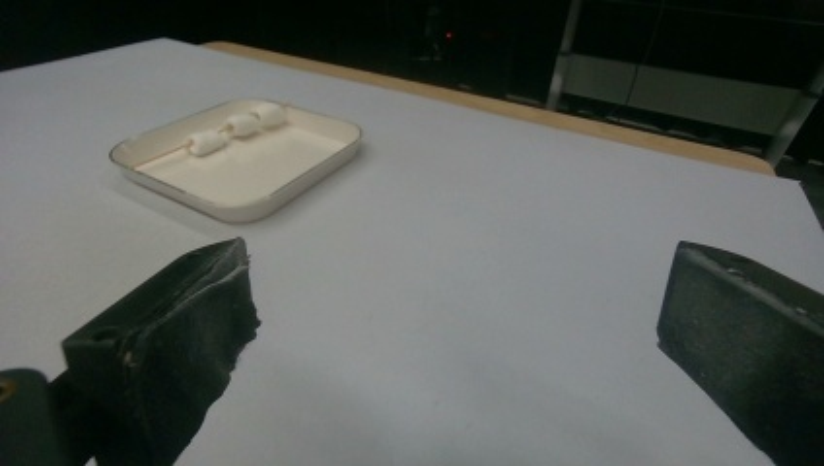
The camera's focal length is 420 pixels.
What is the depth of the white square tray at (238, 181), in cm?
33.1
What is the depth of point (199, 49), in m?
0.60
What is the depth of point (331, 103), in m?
0.45
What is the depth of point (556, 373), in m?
0.19
